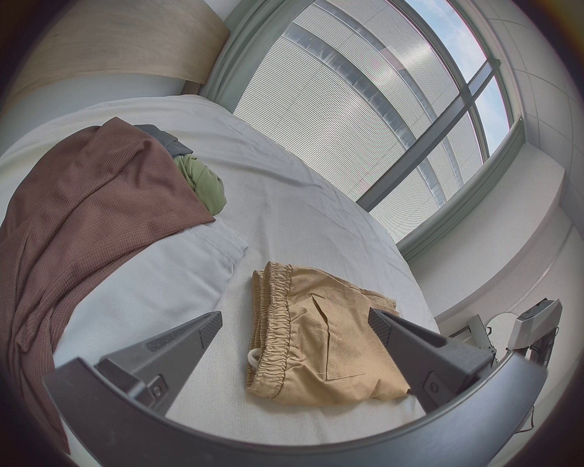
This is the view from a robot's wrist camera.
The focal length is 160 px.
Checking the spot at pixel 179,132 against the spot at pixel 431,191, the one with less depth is the spot at pixel 179,132.
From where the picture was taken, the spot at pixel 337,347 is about 17.3 cm away.
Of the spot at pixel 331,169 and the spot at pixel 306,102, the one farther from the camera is the spot at pixel 331,169.
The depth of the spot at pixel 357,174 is 126.7 cm.
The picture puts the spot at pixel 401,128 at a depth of 99.7 cm.
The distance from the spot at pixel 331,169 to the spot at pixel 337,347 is 127.8 cm.
